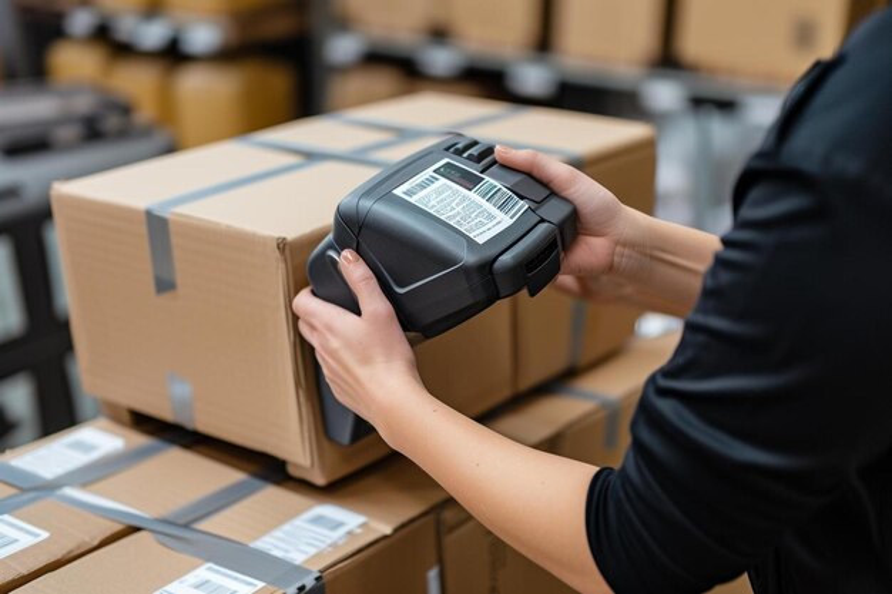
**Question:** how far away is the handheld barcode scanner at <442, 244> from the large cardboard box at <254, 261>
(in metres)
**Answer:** About 0.20 meters.

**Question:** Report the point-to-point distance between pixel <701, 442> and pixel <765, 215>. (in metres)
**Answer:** I get 0.17 meters.

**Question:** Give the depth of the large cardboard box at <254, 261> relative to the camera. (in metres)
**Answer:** Maybe 1.42 meters.

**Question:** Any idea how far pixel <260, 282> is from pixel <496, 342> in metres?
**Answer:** It's about 0.28 meters.

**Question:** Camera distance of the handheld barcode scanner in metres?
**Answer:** About 1.32 meters from the camera.

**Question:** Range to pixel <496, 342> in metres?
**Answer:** 1.59 meters, roughly.

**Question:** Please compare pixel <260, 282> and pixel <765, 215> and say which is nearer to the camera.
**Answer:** That would be pixel <765, 215>.

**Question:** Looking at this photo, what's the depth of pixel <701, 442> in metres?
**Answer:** It's about 1.13 meters away.

